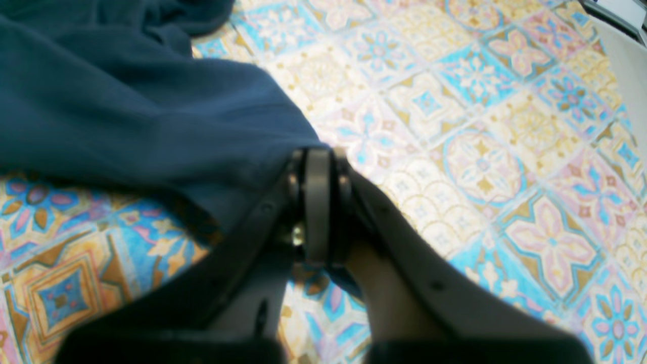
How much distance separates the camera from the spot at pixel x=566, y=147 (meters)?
Approximately 0.307 meters.
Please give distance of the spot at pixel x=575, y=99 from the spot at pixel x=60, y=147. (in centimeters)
Approximately 52.7 centimeters.
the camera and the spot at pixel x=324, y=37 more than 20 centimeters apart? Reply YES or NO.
YES.
